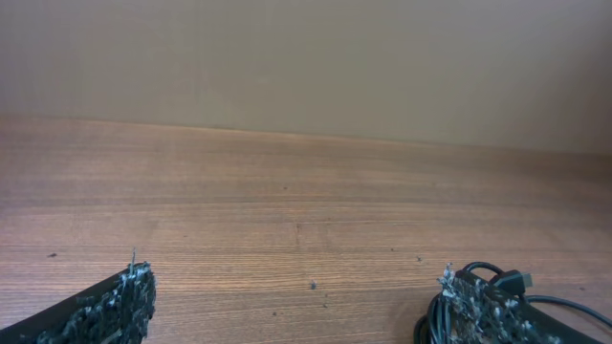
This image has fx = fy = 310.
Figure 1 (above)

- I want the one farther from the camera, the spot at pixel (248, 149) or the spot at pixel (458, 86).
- The spot at pixel (458, 86)
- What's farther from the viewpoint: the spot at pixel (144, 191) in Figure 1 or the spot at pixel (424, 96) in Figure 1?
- The spot at pixel (424, 96) in Figure 1
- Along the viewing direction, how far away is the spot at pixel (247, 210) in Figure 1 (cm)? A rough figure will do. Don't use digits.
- Forty centimetres
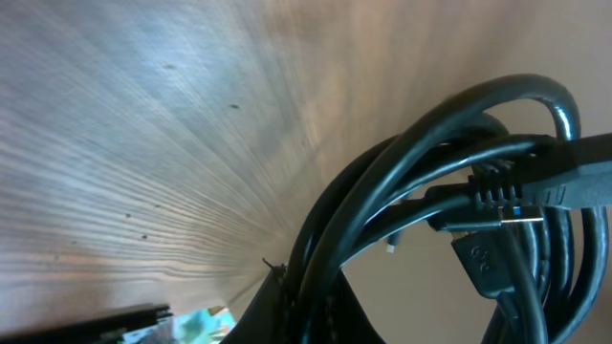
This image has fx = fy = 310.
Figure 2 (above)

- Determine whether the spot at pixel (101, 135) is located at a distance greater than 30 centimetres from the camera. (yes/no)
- No
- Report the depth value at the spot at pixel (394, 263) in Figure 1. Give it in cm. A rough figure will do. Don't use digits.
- Thirty-six centimetres
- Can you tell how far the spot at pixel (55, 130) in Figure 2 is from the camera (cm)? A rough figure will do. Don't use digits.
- Fifteen centimetres
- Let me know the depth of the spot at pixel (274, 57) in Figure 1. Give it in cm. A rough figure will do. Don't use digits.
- Fifty-six centimetres
